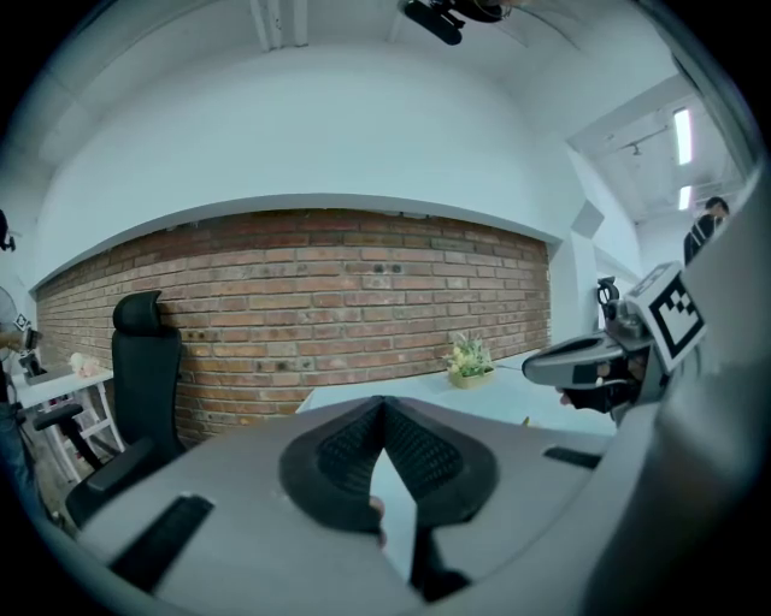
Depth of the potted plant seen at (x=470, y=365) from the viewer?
59.2 cm
